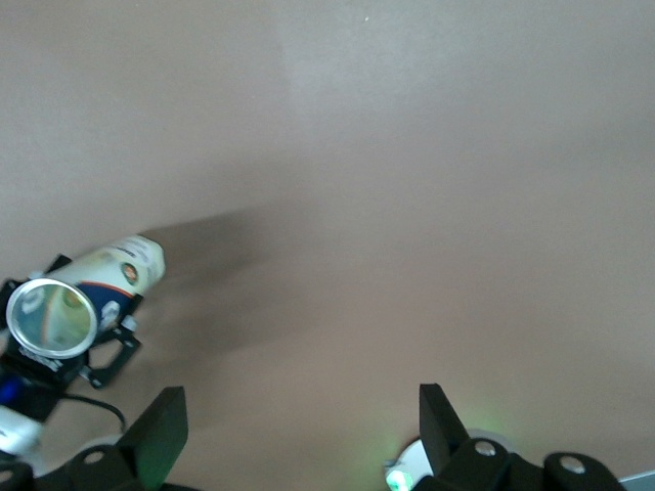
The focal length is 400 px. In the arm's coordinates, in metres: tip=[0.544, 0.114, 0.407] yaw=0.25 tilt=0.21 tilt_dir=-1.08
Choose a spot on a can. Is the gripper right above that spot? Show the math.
Can: pixel (57, 312)
Going straight down, the gripper lands at: (302, 197)
Error right in the picture ≈ -0.228 m
Error up in the picture ≈ -0.059 m
Picture right, in the arm's axes = (cos(yaw), sin(yaw)) = (cos(0.25), sin(0.25)) = (0.969, 0.247)
Picture up, in the arm's axes = (-sin(yaw), cos(yaw)) = (-0.247, 0.969)
Move = error right · picture right + error up · picture up = -0.228 · (0.969, 0.247) + (-0.059) · (-0.247, 0.969) = (-0.206, -0.113) m
New position = tip + move = (0.544, 0.114) + (-0.206, -0.113) = (0.338, 0.001) m
Distance to move = √((-0.206)² + (-0.113)²) = 0.235 m
Lined up (within 0.02 m)? 0.235 ≥ 0.02, so no
